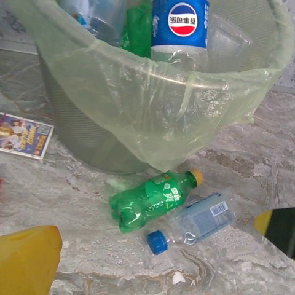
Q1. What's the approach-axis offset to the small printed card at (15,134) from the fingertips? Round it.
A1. 0.26 m

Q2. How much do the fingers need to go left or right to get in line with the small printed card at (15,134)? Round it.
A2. Left: 0.25 m

